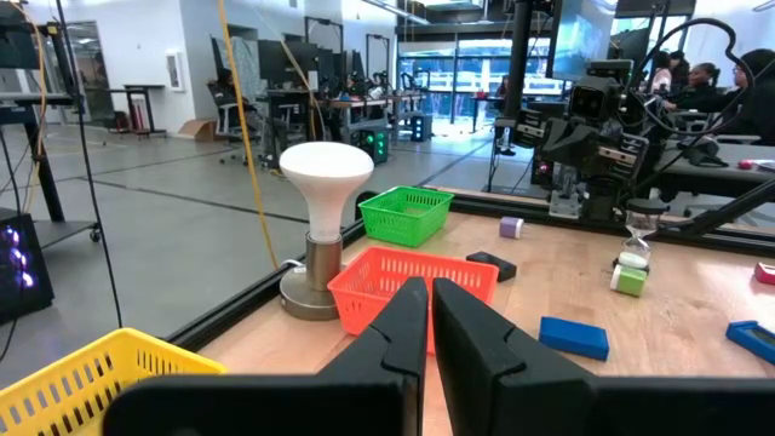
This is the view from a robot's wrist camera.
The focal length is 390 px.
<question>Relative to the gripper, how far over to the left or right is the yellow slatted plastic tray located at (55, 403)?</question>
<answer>left 24.0 cm</answer>
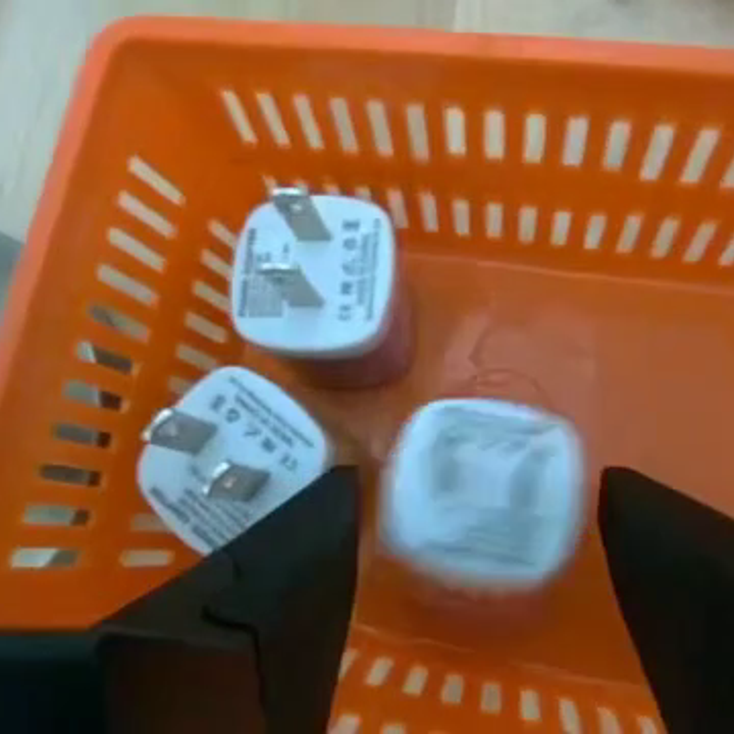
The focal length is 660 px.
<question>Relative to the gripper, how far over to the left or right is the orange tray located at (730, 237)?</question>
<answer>right 4.9 cm</answer>
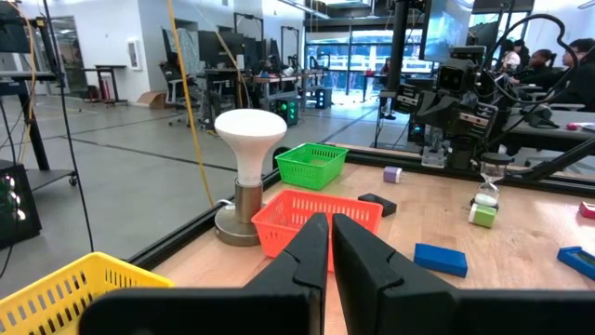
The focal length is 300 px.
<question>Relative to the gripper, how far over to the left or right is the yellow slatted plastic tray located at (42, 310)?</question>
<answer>left 24.0 cm</answer>
